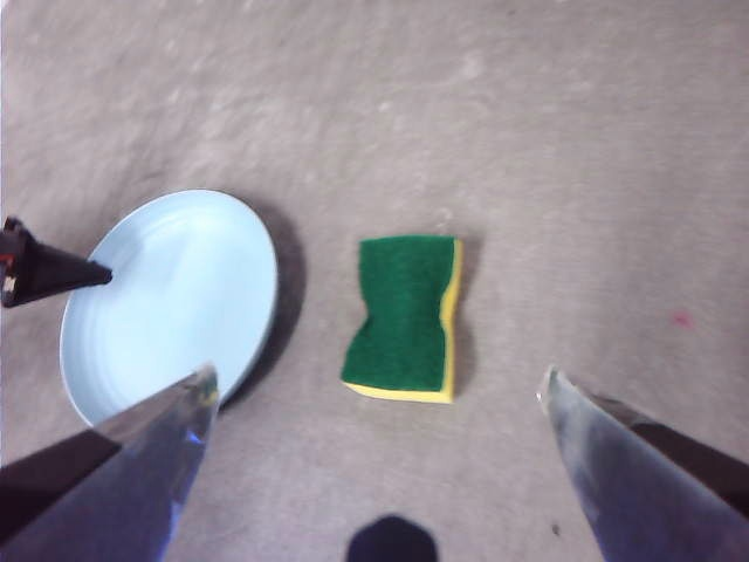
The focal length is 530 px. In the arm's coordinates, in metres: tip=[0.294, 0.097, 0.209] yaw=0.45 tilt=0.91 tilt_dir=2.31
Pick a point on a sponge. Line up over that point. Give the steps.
Sponge: pixel (402, 351)
Going straight down, the gripper lands at: (499, 482)
Error right in the image ≈ -0.046 m
Error up in the image ≈ 0.070 m
Image right, in the arm's axes = (cos(yaw), sin(yaw)) = (cos(0.45), sin(0.45)) = (0.900, 0.435)
Image up, in the arm's axes = (-sin(yaw), cos(yaw)) = (-0.435, 0.900)
Move = error right × image right + error up × image up = -0.046 × (0.900, 0.435) + 0.070 × (-0.435, 0.900) = (-0.072, 0.043) m
New position = tip + move = (0.294, 0.097) + (-0.072, 0.043) = (0.222, 0.140) m
Distance to move = √((-0.072)² + 0.043²) = 0.084 m
Lined up before moving (within 0.02 m)? 0.084 ≥ 0.02, so no
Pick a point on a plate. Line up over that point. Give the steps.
Plate: pixel (185, 303)
Going straight down, the gripper lands at: (499, 482)
Error right in the image ≈ -0.237 m
Error up in the image ≈ 0.141 m
Image right, in the arm's axes = (cos(yaw), sin(yaw)) = (cos(0.45), sin(0.45)) = (0.900, 0.435)
Image up, in the arm's axes = (-sin(yaw), cos(yaw)) = (-0.435, 0.900)
Move = error right × image right + error up × image up = -0.237 × (0.900, 0.435) + 0.141 × (-0.435, 0.900) = (-0.275, 0.024) m
New position = tip + move = (0.294, 0.097) + (-0.275, 0.024) = (0.019, 0.121) m
Distance to move = √((-0.275)² + 0.024²) = 0.276 m
Lined up before moving (within 0.02 m)? 0.276 ≥ 0.02, so no
